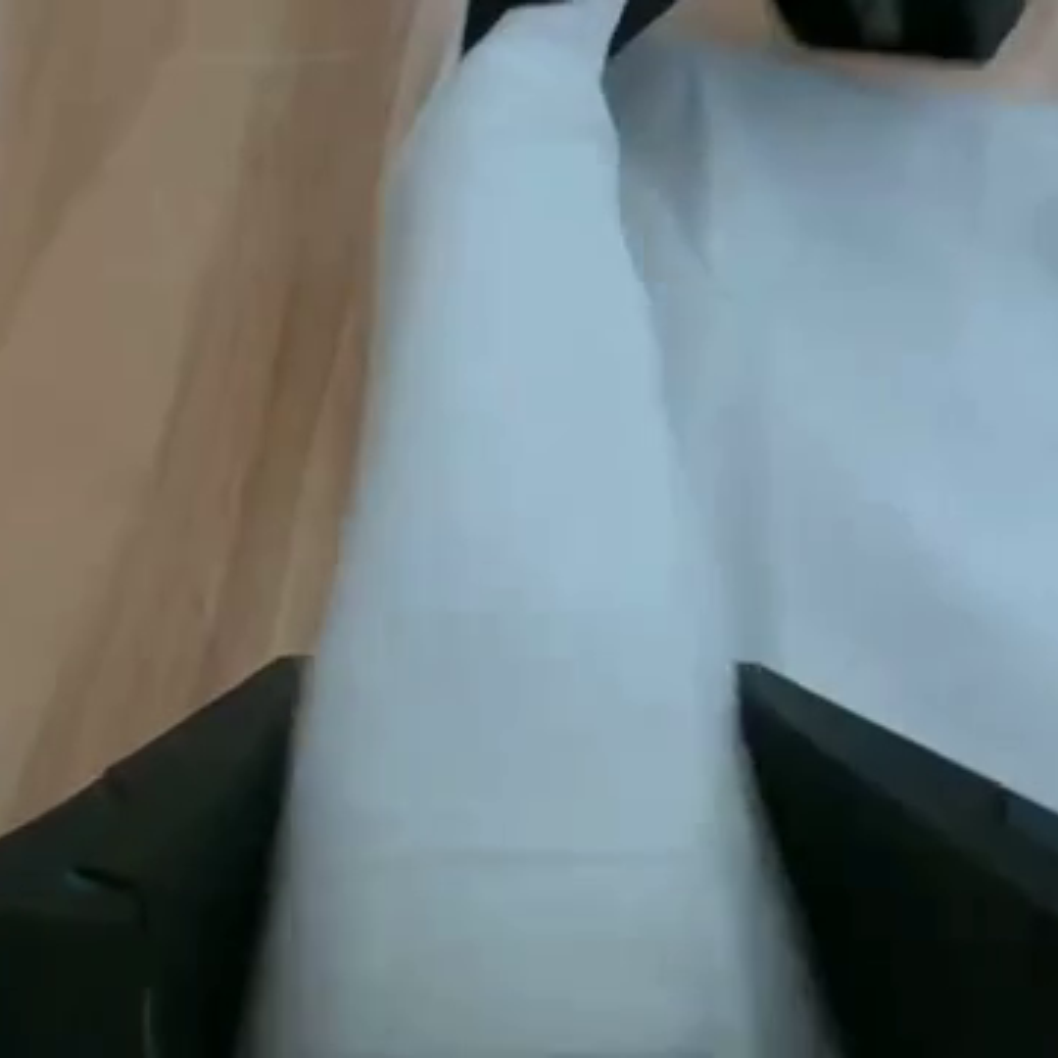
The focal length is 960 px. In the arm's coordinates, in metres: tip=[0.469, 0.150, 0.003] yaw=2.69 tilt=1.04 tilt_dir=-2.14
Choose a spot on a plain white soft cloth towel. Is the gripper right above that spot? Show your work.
Plain white soft cloth towel: at (504, 589)
Where the gripper would land: (532, 694)
Offset right in the picture: about -0.007 m
Offset up in the picture: about 0.002 m
Picture right, in the arm's axes = (cos(yaw), sin(yaw)) = (cos(2.69), sin(2.69)) = (-0.900, 0.436)
Picture up, in the arm's axes = (-sin(yaw), cos(yaw)) = (-0.436, -0.900)
Move = offset right * picture right + offset up * picture up = -0.007 * (-0.900, 0.436) + 0.002 * (-0.436, -0.900) = (0.005, -0.005) m
Target = tip + move = (0.469, 0.150) + (0.005, -0.005) = (0.474, 0.145) m
Length of the move = sqrt(0.005^2 + (-0.005)^2) = 0.007 m
Lined up (within 0.02 m)? 0.007 < 0.02, so yes
